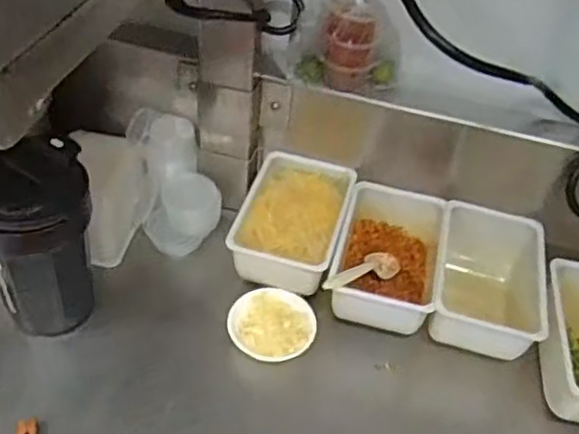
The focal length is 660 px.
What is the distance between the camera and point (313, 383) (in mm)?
544

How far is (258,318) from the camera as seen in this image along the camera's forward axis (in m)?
0.571

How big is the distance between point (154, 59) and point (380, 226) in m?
0.292

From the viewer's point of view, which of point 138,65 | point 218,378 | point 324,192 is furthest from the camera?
point 138,65

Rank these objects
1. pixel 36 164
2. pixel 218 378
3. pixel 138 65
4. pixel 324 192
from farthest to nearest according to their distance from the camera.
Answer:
pixel 138 65 → pixel 324 192 → pixel 218 378 → pixel 36 164

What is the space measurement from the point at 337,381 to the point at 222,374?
9.5cm

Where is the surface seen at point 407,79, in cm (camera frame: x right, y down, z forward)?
(10.6, -12.3, 59.3)

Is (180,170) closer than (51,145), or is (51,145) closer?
(51,145)

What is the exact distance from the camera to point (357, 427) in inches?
20.95

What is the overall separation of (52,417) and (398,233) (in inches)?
13.57

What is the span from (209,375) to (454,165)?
1.045ft

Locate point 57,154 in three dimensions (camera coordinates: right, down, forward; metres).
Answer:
(-0.173, -0.047, 0.493)

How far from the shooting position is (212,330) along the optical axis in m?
0.573

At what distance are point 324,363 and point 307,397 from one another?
0.113ft

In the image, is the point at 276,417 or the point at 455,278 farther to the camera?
the point at 455,278

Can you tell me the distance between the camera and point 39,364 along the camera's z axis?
54.6cm

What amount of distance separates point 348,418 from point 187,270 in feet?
0.728

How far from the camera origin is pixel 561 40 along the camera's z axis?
55.1cm

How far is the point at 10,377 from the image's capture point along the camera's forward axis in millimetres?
536

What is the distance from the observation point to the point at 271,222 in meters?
0.587

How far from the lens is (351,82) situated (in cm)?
58.5

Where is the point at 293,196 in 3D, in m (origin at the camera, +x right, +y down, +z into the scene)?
(0.004, -0.019, 0.613)

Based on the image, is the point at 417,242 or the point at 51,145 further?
the point at 417,242
